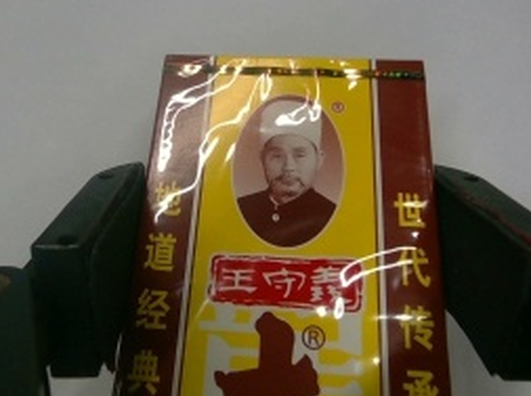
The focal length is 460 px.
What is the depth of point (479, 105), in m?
0.122
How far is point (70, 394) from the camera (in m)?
0.098
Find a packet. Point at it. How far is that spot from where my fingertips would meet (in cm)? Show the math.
Where the fingertips would meet: pixel (276, 200), depth ≈ 11.4 cm
Packet: pixel (284, 327), depth ≈ 7.3 cm
Ahead = object depth - fingertip depth = 7.3 - 11.4 = -4.1 cm
Right of the fingertips ≈ -0.2 cm
Down from the fingertips ≈ 1.8 cm
Distance = √(ahead² + right² + down²) = √((-4.1)² + (-0.2)² + 1.8²) = 4.5 cm
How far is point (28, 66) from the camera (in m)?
0.142
